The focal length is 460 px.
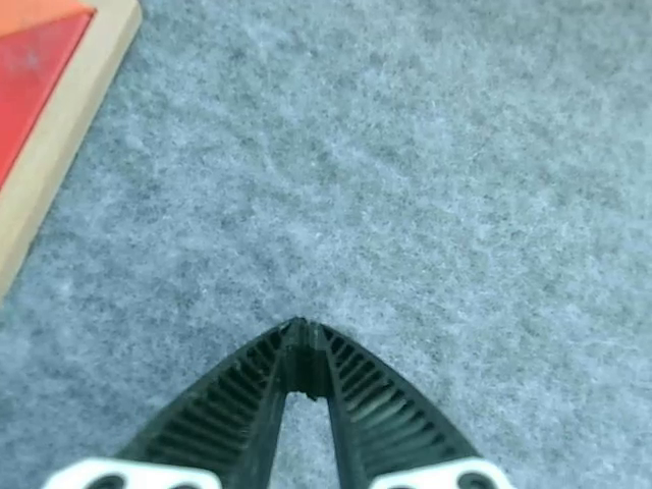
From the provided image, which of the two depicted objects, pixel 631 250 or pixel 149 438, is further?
pixel 631 250

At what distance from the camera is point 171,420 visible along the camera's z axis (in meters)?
0.09

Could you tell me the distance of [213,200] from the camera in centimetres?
14.5

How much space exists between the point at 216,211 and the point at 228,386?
0.210 ft

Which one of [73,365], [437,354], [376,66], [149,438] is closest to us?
[149,438]

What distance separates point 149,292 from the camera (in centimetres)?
13.4

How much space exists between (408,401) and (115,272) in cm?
9.2

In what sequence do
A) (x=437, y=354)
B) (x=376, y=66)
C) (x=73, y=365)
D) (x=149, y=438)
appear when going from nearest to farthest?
(x=149, y=438) < (x=73, y=365) < (x=437, y=354) < (x=376, y=66)

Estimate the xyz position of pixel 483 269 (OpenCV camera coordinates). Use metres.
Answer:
(0.050, 0.008, 0.158)

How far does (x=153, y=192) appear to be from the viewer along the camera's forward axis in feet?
0.47

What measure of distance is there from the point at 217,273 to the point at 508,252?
0.10m

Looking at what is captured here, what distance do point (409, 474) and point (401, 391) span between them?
21 mm

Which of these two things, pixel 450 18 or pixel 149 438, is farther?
pixel 450 18

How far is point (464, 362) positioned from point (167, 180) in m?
0.11

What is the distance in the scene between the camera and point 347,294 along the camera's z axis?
14.7 cm

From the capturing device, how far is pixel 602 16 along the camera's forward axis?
197 millimetres

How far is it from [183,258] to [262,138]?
4.7 cm

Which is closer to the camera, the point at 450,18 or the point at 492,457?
the point at 492,457

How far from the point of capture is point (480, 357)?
15.1 cm

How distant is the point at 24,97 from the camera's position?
13.2 cm

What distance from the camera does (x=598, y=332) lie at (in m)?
0.16

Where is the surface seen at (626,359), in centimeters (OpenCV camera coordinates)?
(10.0, 4.0, 16.0)

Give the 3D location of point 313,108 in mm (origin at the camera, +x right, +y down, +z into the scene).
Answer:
(-9, -48, 160)
